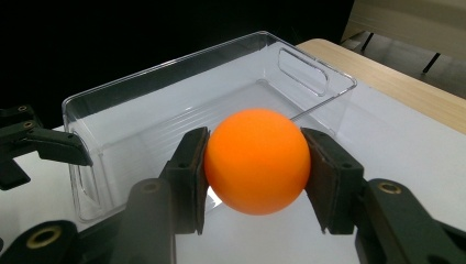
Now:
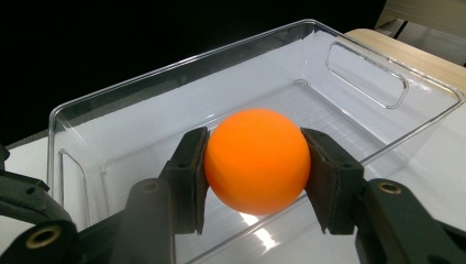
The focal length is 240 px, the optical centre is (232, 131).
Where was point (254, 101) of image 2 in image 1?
[224, 97]
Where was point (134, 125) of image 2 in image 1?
[126, 115]
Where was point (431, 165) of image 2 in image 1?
[353, 137]
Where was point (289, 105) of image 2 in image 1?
[252, 98]
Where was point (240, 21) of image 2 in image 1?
[218, 33]
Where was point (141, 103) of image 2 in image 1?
[132, 97]
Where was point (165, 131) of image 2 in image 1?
[151, 121]
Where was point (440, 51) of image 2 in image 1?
[402, 59]
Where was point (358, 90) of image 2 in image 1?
[301, 84]
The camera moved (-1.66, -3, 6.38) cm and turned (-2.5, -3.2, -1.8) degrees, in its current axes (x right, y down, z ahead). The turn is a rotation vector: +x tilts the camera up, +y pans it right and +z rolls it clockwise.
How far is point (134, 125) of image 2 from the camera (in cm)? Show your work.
Match in image 1: (126, 115)
Lens distortion: small
Corrected for the turn = (126, 115) rotated by (2.5, 3.2, 1.8) degrees = (142, 102)
Shift in y = 102 - 125 = -23 px
Pixels from centre = 102 - 131 = -29 px
Depth = (focal length * move down - pixels from centre * move ahead) / shift = (240 * (-3) - (-29) * 6.38) / (-23) = (-720 - (-185.02)) / (-23) = -534.98 / (-23) = 23.3 cm
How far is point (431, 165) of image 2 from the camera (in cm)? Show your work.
Match in image 1: (353, 137)
Lens distortion: small
Corrected for the turn = (353, 137) rotated by (2.5, 3.2, 1.8) degrees = (370, 131)
Shift in x = 370 - 431 = -61 px
Pixels from centre = 370 - 232 = 138 px
Depth = (focal length * move right - pixels from centre * move ahead) / shift = (240 * (-1.66) - 138 * 6.38) / (-61) = (-398.4 - 880.44) / (-61) = -1278.84 / (-61) = 21.0 cm
